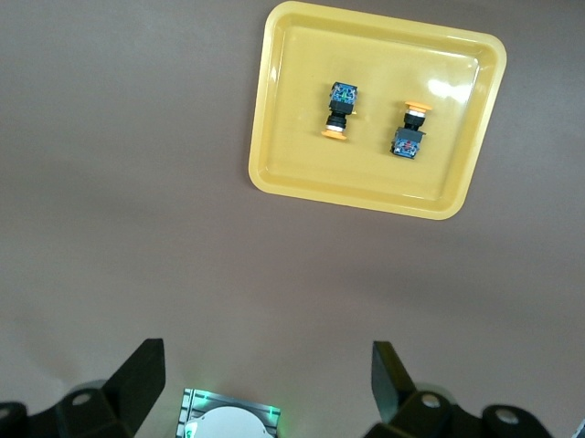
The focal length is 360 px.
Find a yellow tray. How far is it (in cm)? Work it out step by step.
Position in the image: (397, 59)
Opposite edges: (258, 93), (484, 130)
Size in pixels = sqrt((484 - 258)**2 + (130 - 93)**2) = 229 px
Physical size ~ 33.2 cm
Depth = focal length * physical size / size in pixels = 360 * 33.2 / 229 = 52.2 cm
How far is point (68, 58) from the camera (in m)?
0.52
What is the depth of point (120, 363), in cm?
68.5
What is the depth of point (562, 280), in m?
0.60
